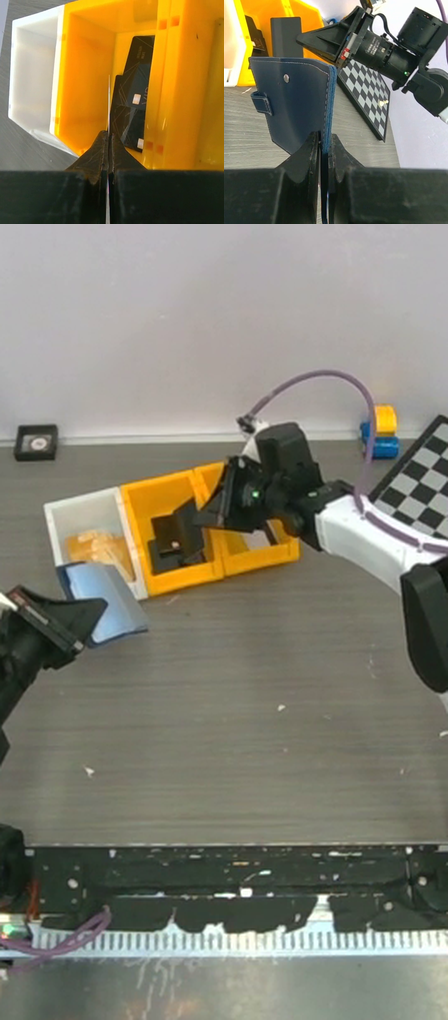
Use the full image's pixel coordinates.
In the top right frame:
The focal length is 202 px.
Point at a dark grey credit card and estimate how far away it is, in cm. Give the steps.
Location: (285, 35)
Edge pixels: (271, 38), (296, 36)
Apparent size = sqrt((296 - 271)^2 + (38 - 36)^2) = 25 px
True size ≈ 4.3 cm
Depth = focal length * true size / apparent size = 202 * 4.3 / 25 = 34.7 cm
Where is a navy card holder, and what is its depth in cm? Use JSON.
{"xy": [293, 107], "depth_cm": 16.1}
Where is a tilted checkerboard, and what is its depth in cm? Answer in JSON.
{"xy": [366, 88], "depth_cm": 72.0}
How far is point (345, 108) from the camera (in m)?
0.61
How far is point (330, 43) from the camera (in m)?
0.35
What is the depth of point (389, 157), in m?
0.76
